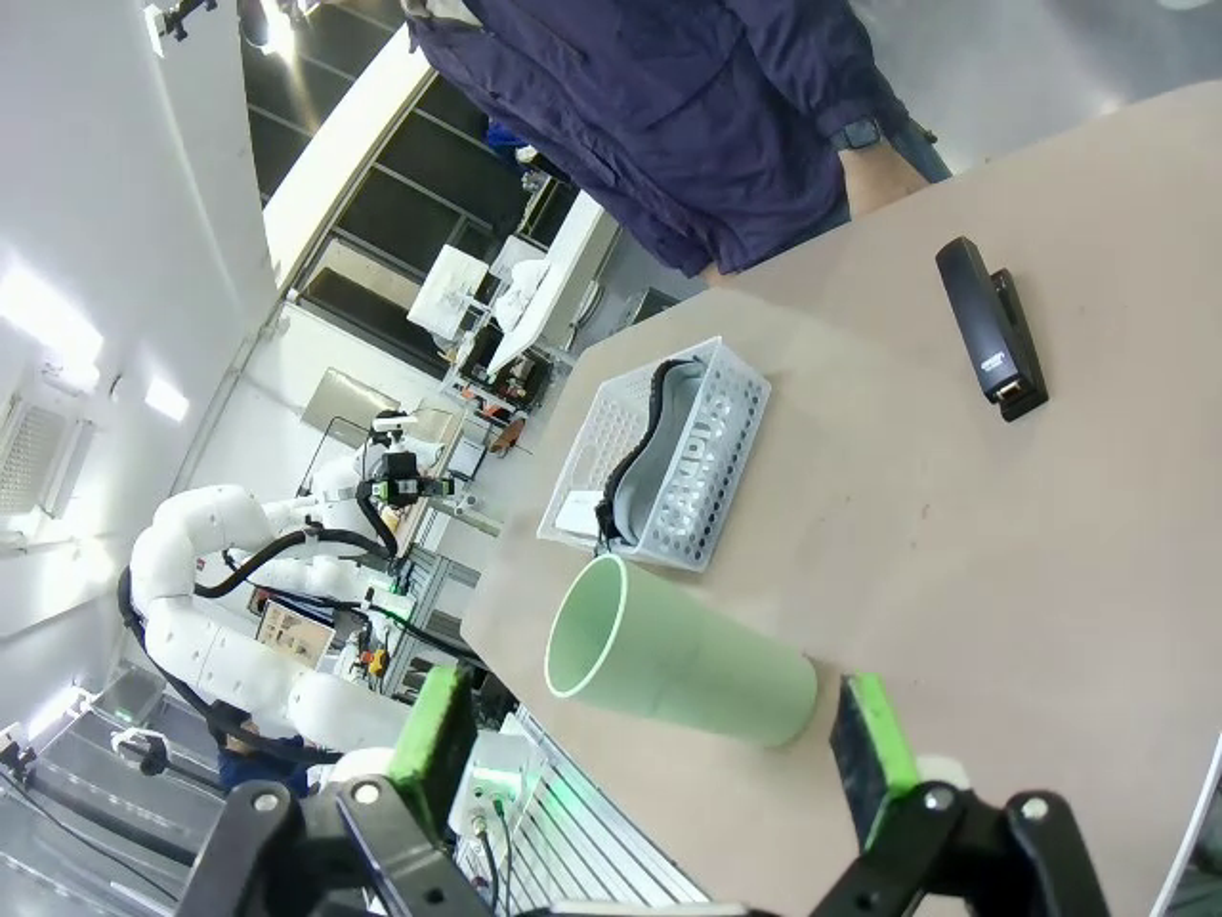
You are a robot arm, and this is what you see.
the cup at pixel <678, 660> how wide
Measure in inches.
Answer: 3 inches
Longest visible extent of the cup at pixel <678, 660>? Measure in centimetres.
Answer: 17 centimetres
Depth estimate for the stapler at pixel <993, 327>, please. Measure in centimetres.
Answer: 35 centimetres
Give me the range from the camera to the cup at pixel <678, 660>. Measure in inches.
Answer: 14 inches
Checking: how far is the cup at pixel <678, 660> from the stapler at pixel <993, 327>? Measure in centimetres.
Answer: 26 centimetres
